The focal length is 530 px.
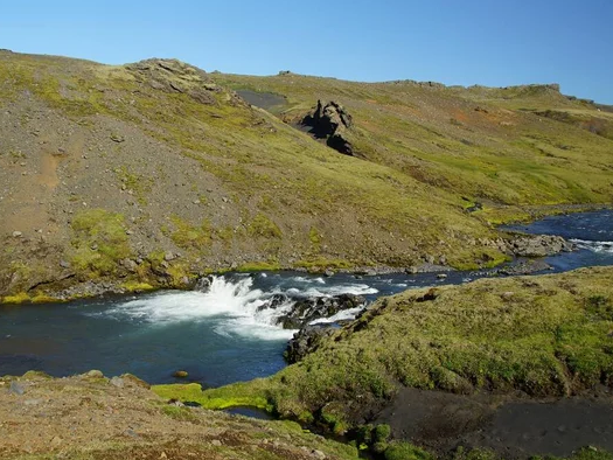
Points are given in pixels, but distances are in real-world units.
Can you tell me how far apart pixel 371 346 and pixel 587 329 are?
13068mm

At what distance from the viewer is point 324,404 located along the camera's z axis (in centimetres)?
3099

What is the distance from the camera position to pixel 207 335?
45.5m

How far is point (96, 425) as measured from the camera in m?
21.4

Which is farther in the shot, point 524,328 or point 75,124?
point 75,124

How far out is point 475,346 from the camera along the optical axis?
108ft

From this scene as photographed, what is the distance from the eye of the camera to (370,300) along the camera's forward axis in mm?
54037

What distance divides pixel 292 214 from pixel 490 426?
50.2 metres

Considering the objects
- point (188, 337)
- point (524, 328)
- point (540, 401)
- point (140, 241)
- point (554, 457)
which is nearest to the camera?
point (554, 457)

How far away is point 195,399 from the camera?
106 feet

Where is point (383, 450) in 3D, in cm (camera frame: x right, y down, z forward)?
(380, 1088, 2647)

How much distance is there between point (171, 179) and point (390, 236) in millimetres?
31406

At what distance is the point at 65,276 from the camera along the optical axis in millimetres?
55878

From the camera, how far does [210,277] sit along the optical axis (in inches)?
2369

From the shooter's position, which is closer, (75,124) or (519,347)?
(519,347)

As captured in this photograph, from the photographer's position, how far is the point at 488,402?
95.3 feet

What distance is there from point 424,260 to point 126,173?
4131 cm

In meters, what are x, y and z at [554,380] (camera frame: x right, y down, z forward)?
(13.54, 8.21, 29.48)

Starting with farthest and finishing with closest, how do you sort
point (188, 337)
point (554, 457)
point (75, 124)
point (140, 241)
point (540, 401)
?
point (75, 124) > point (140, 241) > point (188, 337) > point (540, 401) > point (554, 457)

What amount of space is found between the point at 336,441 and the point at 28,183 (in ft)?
175

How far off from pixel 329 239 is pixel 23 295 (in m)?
37.0

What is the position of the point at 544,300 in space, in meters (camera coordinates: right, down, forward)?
(16.13, 4.79, 36.50)
